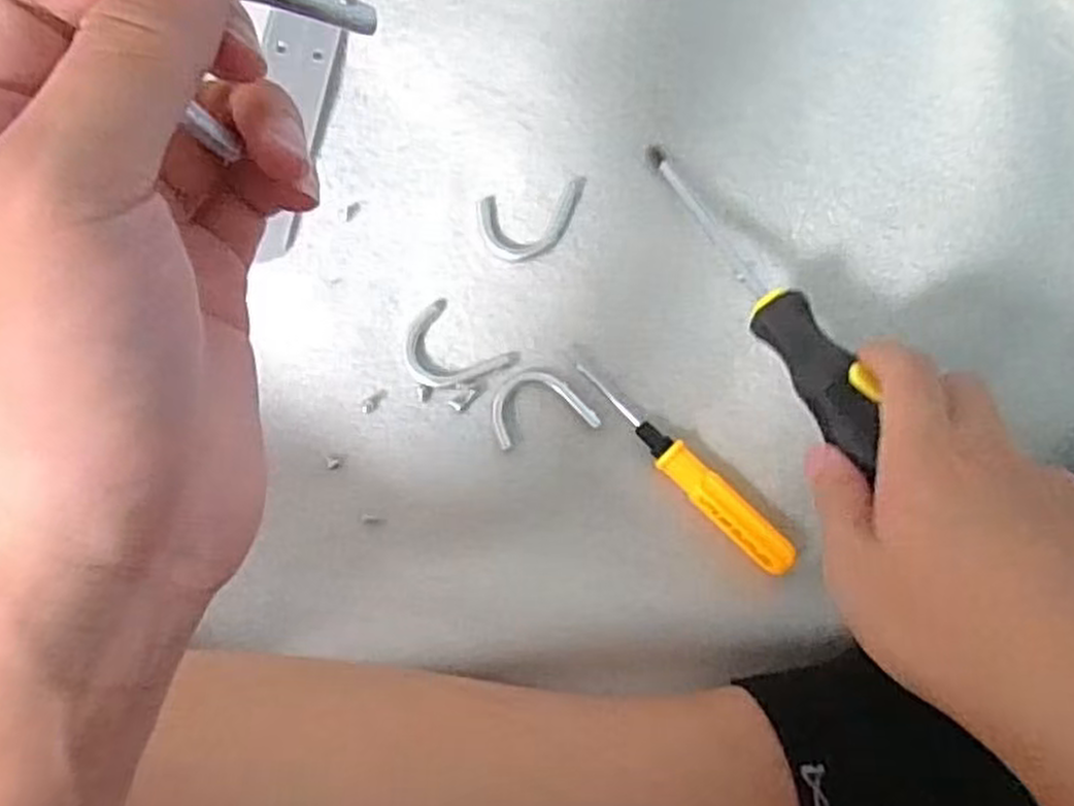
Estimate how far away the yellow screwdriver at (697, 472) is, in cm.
34.3
